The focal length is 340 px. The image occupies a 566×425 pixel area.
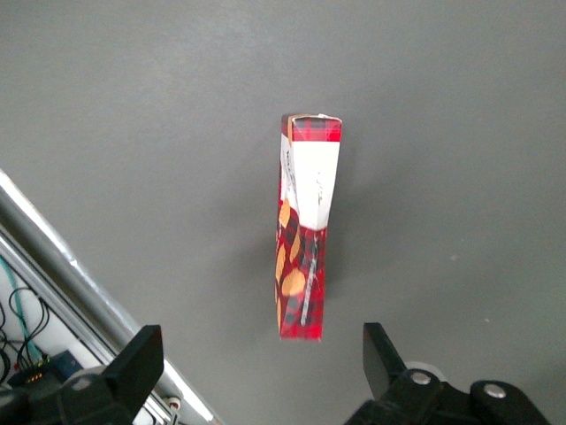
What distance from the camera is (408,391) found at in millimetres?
97

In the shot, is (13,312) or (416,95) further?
(13,312)

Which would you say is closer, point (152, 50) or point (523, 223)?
point (152, 50)

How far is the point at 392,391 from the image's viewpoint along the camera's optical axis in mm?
97

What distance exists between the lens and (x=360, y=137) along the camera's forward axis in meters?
0.389

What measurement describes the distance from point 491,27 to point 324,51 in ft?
0.589

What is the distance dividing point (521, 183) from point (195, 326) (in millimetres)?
446

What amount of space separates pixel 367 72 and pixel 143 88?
0.239 meters

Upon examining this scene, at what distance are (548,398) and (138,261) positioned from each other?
2.048 ft

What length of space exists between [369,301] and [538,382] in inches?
11.88

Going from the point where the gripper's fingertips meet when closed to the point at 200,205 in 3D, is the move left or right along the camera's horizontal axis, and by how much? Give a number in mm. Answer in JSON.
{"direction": "left", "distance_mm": 87}

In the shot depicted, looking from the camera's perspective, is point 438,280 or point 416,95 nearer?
point 416,95

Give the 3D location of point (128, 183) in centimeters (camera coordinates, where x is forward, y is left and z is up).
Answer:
(39.0, 17.9, 3.8)

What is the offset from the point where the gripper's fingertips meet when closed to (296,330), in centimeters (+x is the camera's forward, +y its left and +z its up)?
(17.5, -2.3, -6.0)

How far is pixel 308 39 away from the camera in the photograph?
1.167ft

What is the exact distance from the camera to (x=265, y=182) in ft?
1.305

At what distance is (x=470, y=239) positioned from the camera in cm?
43.3

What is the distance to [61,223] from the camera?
0.399 meters

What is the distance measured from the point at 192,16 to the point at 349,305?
0.381 metres

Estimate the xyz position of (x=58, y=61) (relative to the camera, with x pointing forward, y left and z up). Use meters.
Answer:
(0.349, 0.232, 0.159)

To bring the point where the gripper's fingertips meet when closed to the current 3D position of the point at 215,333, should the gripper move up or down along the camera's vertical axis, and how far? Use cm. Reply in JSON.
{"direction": "down", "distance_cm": 10.1}

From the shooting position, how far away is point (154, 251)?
0.415 metres

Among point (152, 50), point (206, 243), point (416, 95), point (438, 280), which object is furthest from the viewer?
point (438, 280)

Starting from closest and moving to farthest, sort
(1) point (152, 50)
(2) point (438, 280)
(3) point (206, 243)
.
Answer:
(1) point (152, 50)
(3) point (206, 243)
(2) point (438, 280)

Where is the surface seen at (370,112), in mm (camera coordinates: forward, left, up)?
(381, -94, 116)

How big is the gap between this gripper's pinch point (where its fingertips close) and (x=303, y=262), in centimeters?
15.8

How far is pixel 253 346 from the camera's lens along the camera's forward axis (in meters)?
0.462
